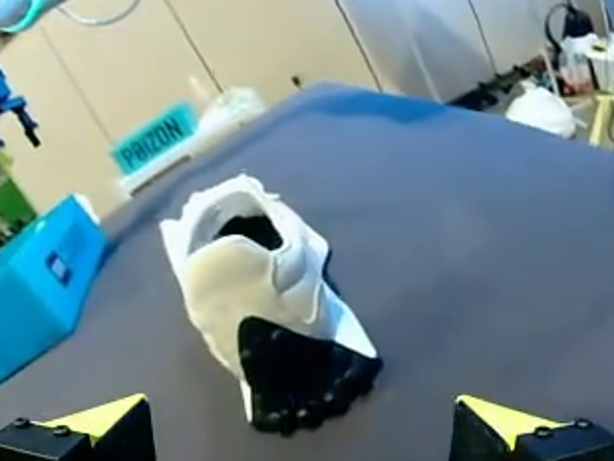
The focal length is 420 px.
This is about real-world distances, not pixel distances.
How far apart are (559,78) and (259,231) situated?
7.960 ft

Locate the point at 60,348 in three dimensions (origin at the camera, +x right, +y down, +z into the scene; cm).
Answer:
(-36.0, 17.0, 52.1)

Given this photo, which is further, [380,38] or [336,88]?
[380,38]

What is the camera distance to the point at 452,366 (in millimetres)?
226

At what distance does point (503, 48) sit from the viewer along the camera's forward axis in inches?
91.74

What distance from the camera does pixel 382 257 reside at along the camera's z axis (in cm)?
34.7

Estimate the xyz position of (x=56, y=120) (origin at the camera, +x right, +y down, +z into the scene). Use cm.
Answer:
(-160.5, -72.2, 229.5)

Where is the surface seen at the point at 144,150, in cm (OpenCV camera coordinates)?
(-76.4, -38.2, 185.0)

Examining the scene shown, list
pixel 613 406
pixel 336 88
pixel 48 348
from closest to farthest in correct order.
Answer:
pixel 613 406
pixel 48 348
pixel 336 88

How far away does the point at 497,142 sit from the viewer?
0.409 metres

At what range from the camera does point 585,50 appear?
1.815 metres

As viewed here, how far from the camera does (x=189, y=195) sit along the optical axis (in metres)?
0.807

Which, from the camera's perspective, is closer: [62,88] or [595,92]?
[595,92]

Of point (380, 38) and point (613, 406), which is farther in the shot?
point (380, 38)

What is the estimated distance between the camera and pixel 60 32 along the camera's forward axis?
2.033 meters

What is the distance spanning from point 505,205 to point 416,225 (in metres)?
0.081

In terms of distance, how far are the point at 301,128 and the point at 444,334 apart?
631 mm

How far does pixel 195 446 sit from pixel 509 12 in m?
2.838

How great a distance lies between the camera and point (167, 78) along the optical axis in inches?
88.17

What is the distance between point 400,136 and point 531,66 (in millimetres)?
2465

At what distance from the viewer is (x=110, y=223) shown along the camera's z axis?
3.324 ft

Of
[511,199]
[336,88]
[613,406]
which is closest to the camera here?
[613,406]

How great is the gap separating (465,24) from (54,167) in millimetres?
2797
